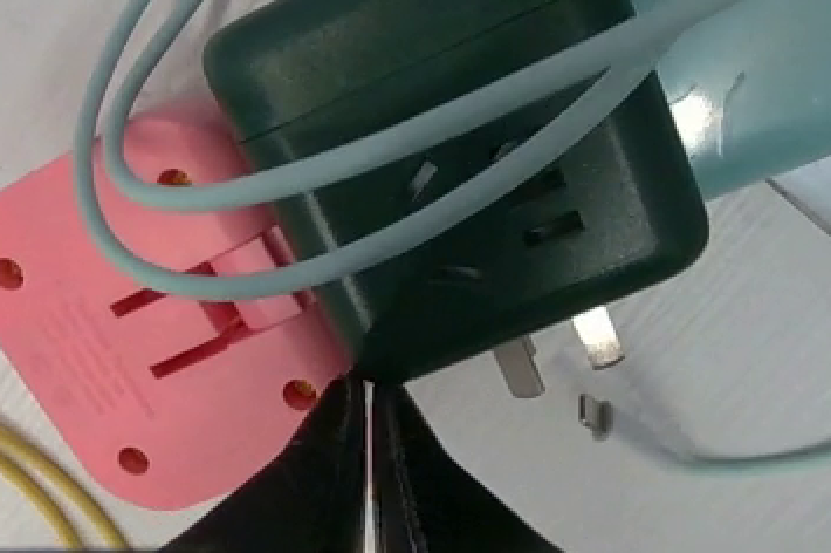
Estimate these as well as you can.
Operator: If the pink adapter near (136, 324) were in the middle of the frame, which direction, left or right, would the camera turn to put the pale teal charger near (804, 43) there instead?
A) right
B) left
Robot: A
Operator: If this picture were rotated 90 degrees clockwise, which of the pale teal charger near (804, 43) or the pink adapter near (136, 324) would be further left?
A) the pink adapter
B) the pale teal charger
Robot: A
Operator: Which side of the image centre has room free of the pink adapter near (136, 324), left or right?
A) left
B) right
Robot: B
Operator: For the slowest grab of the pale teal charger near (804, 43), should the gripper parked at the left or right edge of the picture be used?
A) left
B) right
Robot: A
